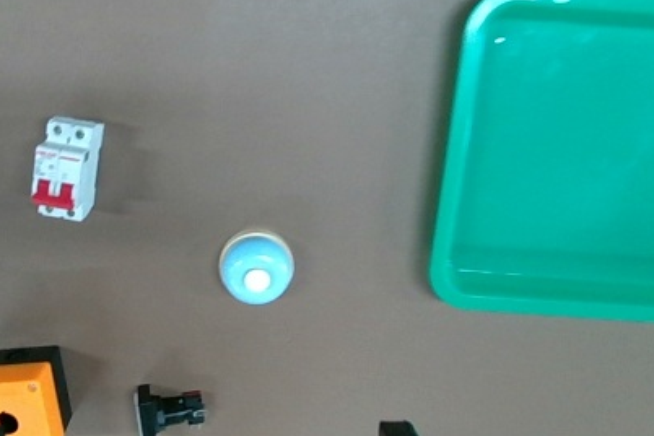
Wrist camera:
To reach the green tray at <597, 186>, the blue-topped round button would have to move horizontally in the image, toward the right.
In image terms, the vertical direction the blue-topped round button must move to reach the green tray at <597, 186> is up.
